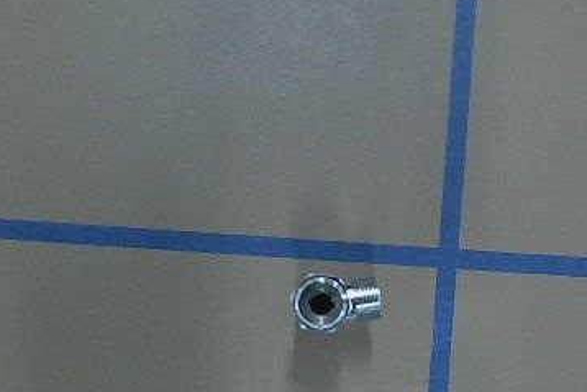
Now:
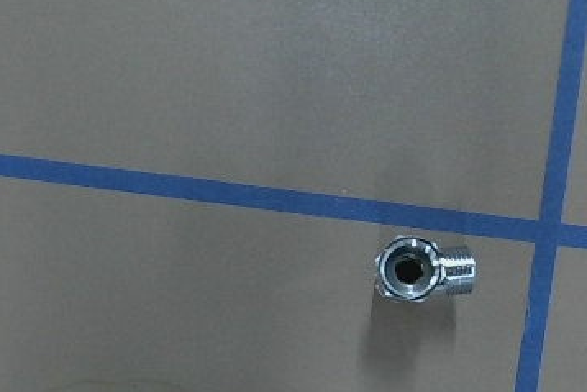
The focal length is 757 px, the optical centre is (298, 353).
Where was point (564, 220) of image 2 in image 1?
[462, 246]
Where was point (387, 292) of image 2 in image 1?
[302, 325]
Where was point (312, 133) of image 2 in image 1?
[230, 180]
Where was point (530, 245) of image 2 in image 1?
[432, 270]
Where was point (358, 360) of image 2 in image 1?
[285, 383]
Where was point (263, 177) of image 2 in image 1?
[188, 223]
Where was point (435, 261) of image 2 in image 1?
[343, 294]
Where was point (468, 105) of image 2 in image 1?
[369, 148]
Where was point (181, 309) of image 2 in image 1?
[120, 347]
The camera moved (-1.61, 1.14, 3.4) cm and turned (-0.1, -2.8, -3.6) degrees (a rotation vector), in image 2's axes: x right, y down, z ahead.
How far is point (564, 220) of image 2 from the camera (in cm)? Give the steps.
Same point in image 1: (462, 246)
Lens distortion: small
Corrected for the turn = (462, 246) rotated by (0.1, 2.8, 3.6) degrees = (508, 255)
Disparity in x = 508 − 564 = -56 px
Pixels from centre = 508 − 298 = 210 px
Depth = (focal length × move right − pixels from centre × move ahead) ÷ disparity = (757 × (-1.61) − 210 × 3.4) ÷ (-56) = (-1218.77 − 714) ÷ (-56) = -1932.77 ÷ (-56) = 34.5 cm
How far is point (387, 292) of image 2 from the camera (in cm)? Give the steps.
Same point in image 1: (302, 325)
Lens distortion: small
Corrected for the turn = (302, 325) rotated by (0.1, 2.8, 3.6) degrees = (341, 325)
Disparity in x = 341 − 387 = -46 px
Pixels from centre = 341 − 298 = 43 px
Depth = (focal length × move right − pixels from centre × move ahead) ÷ disparity = (757 × (-1.61) − 43 × 3.4) ÷ (-46) = (-1218.77 − 146.2) ÷ (-46) = -1364.97 ÷ (-46) = 29.7 cm
